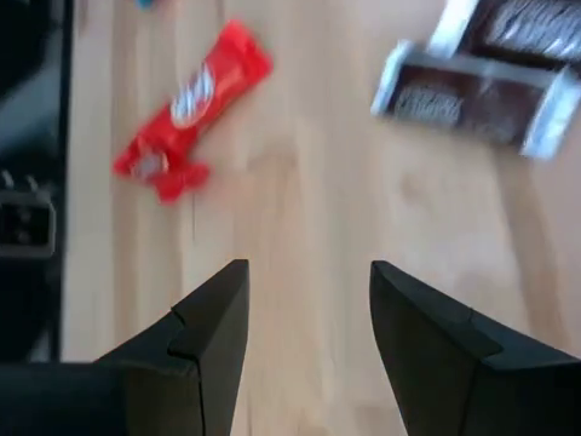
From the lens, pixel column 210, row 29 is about 26 cm away.
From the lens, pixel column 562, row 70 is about 14 cm away.
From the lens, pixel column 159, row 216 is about 26 cm away.
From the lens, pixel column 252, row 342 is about 21 cm away.
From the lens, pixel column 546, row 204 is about 14 cm away.
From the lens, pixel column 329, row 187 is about 19 cm away.
